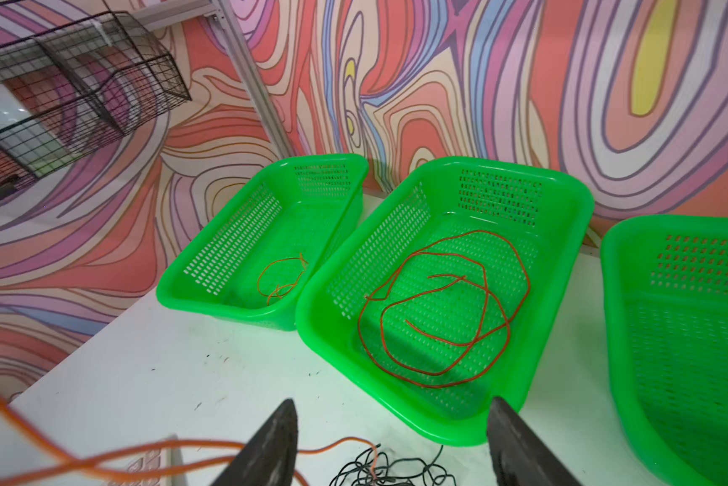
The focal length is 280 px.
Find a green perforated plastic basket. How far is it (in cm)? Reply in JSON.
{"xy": [458, 195], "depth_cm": 52.3}
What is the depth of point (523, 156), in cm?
44.5
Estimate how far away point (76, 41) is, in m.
0.452
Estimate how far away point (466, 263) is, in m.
0.461
